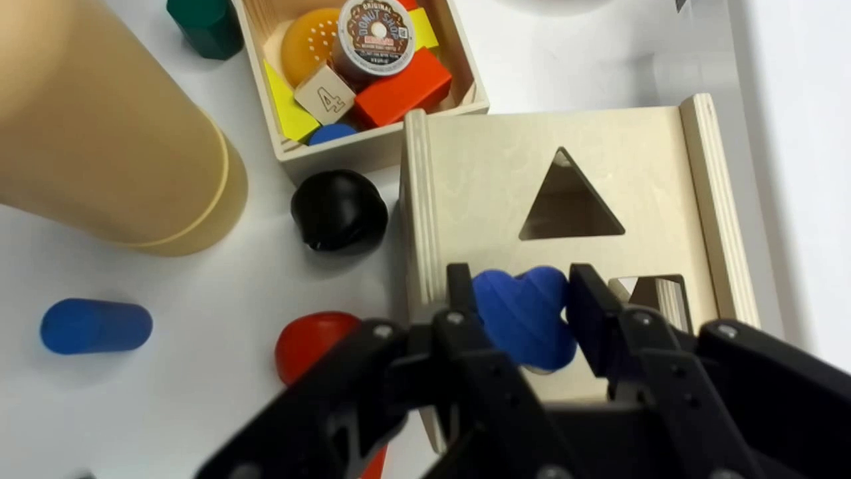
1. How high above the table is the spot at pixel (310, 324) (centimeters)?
4.3 cm
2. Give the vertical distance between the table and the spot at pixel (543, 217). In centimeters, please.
12.4 cm
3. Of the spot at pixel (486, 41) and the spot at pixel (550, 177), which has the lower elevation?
the spot at pixel (486, 41)
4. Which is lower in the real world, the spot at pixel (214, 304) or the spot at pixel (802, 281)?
the spot at pixel (214, 304)
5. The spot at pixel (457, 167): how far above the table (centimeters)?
14.0 cm
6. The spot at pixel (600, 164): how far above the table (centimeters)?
13.3 cm
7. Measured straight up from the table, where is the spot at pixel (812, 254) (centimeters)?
12.0 cm
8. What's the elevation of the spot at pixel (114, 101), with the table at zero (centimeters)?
16.2 cm
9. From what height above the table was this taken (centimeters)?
33.9 cm
